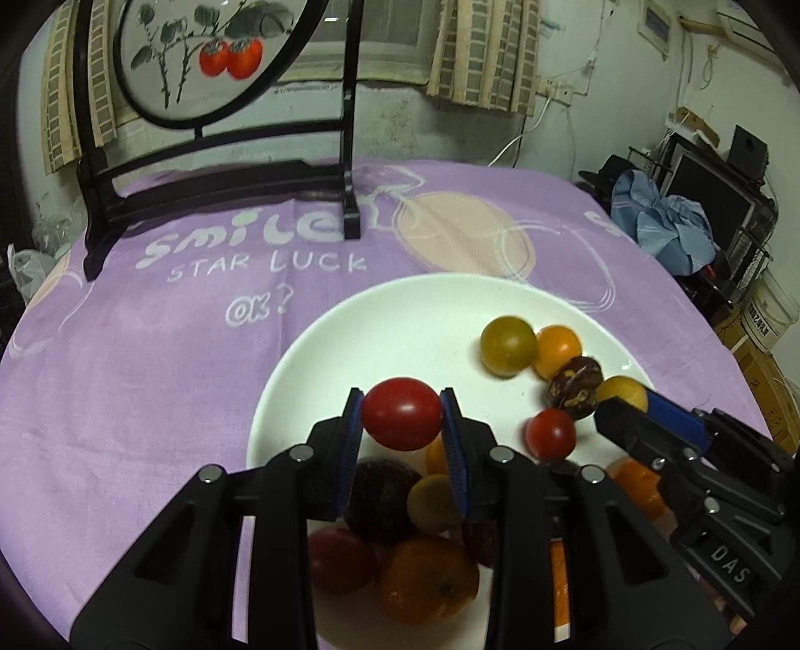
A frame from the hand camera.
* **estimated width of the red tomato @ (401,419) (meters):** 0.03
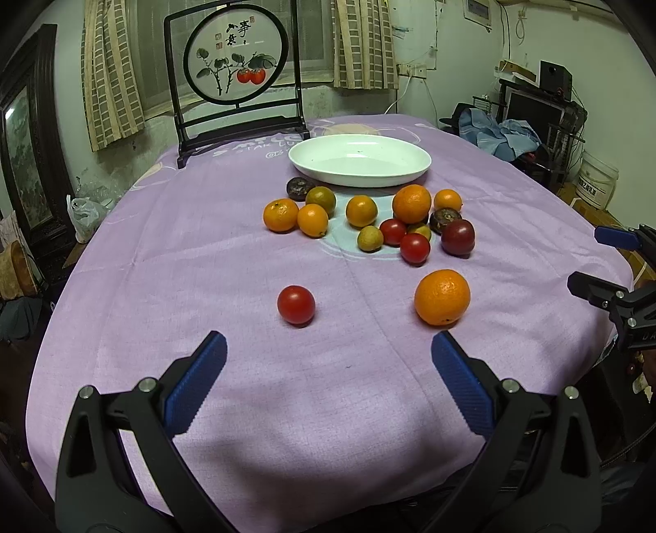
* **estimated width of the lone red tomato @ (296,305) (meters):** 0.03
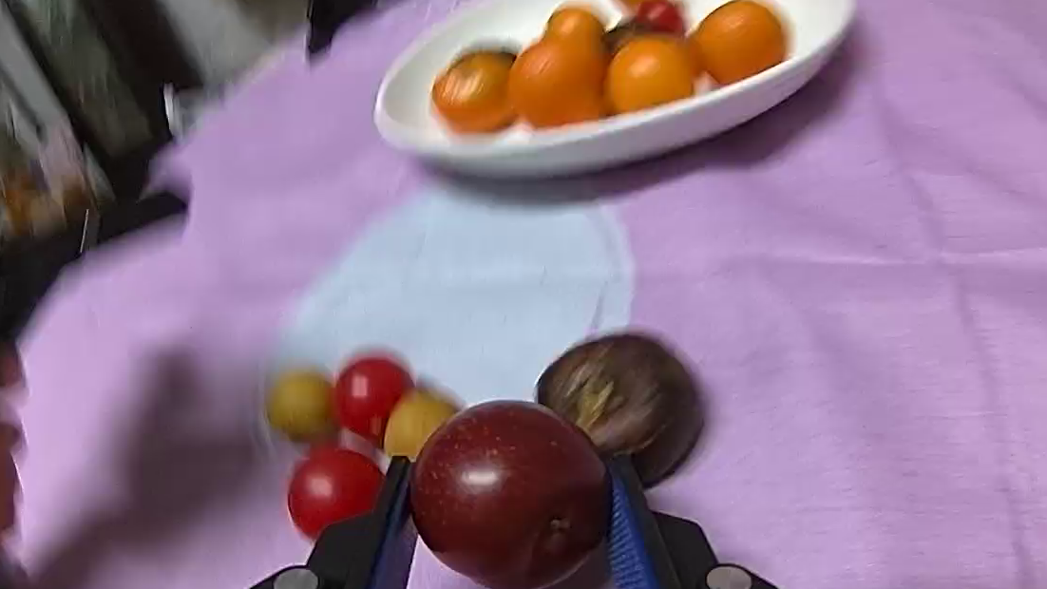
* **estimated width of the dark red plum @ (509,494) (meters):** 0.04
